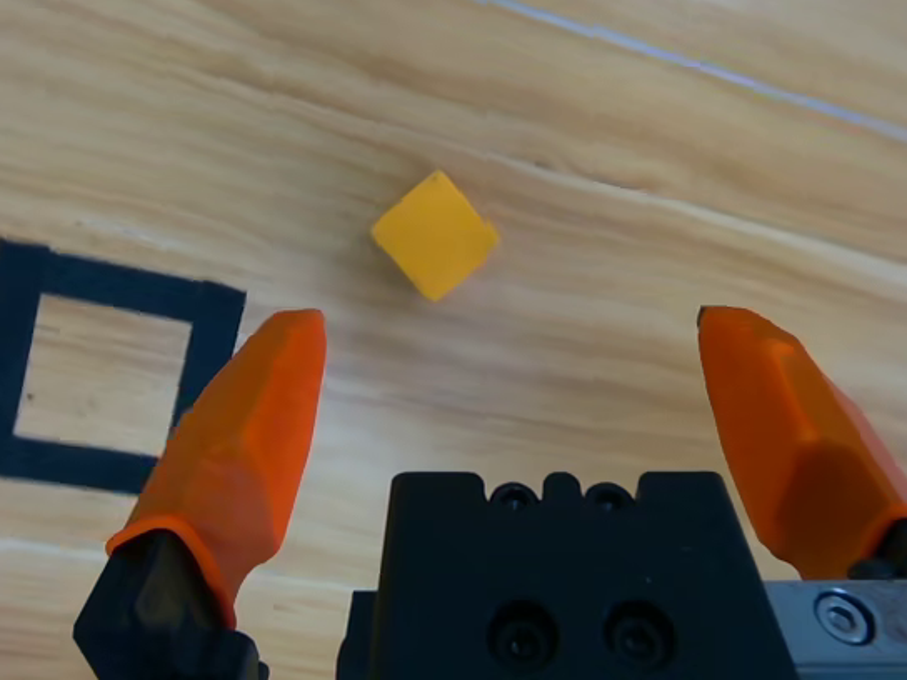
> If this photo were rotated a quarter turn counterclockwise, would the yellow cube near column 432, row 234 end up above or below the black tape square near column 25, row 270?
above
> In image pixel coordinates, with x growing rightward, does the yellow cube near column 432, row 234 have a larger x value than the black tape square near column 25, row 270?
yes
